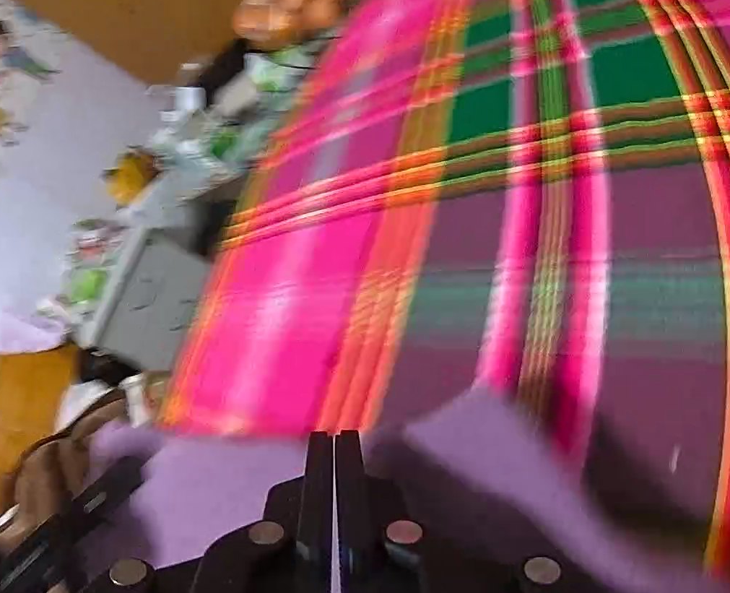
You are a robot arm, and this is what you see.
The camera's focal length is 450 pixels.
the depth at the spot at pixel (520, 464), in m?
0.092 metres

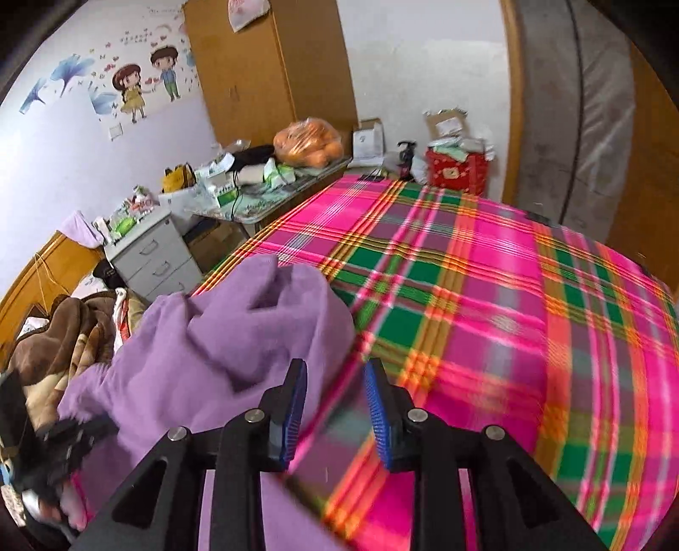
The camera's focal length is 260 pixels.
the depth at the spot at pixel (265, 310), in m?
0.214 metres

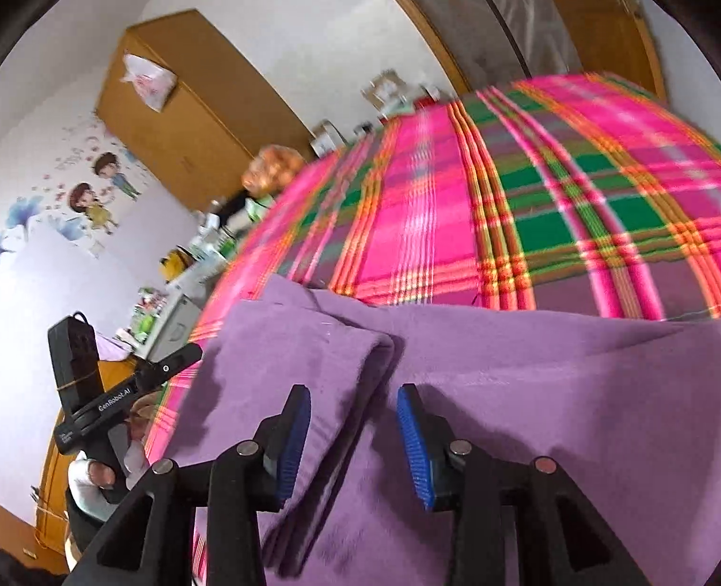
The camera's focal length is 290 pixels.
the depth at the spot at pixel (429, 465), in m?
0.069 metres

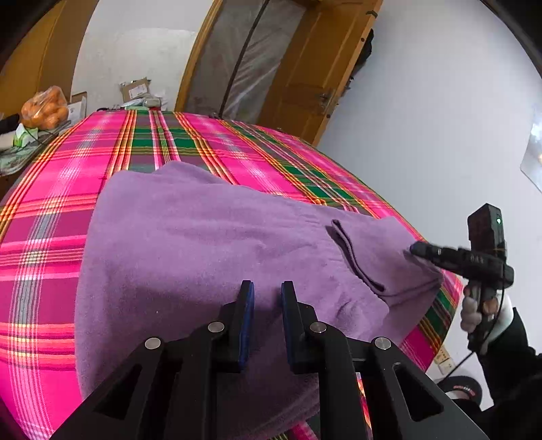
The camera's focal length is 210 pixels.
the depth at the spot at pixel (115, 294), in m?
0.086 metres

